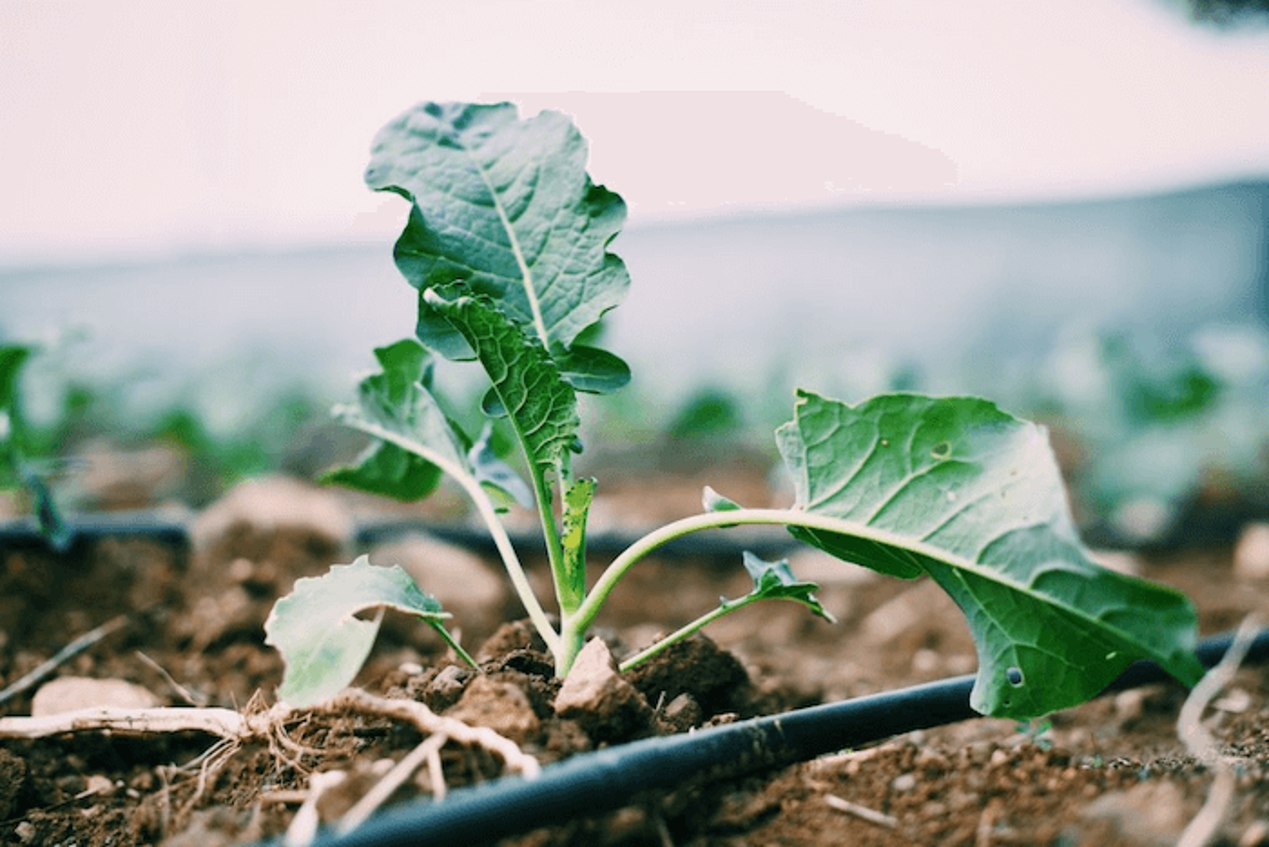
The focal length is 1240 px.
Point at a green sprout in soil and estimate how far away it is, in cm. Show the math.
Position in the image: (833, 452)
Endpoints: (397, 343), (1195, 662)
Size in the image = √((1195 - 397)² + (662 - 343)²) = 859 px
Real size ≈ 20.7 cm
Depth = focal length · real size / size in the image = 1240 · 20.7 / 859 = 29.9 cm
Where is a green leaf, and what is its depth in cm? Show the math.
Position in the image: (983, 545)
Endpoints: (798, 396), (1193, 682)
Size in the image = √((1193 - 798)² + (682 - 396)²) = 488 px
Real size ≈ 11.2 cm
Depth = focal length · real size / size in the image = 1240 · 11.2 / 488 = 28.5 cm
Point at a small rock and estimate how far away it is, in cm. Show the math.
Position in the image: (89, 695)
Endpoints: (31, 699), (156, 697)
Size in the image = √((156 - 31)² + (699 - 697)²) = 125 px
Real size ≈ 3.7 cm
Depth = focal length · real size / size in the image = 1240 · 3.7 / 125 = 36.7 cm
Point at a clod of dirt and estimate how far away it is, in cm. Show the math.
Position in the image: (272, 521)
Endpoints: (193, 528), (350, 515)
Size in the image = √((350 - 193)² + (528 - 515)²) = 158 px
Real size ≈ 6.9 cm
Depth = focal length · real size / size in the image = 1240 · 6.9 / 158 = 54.2 cm
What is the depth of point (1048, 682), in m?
0.281
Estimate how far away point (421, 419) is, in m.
0.360
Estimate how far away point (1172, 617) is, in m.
0.258
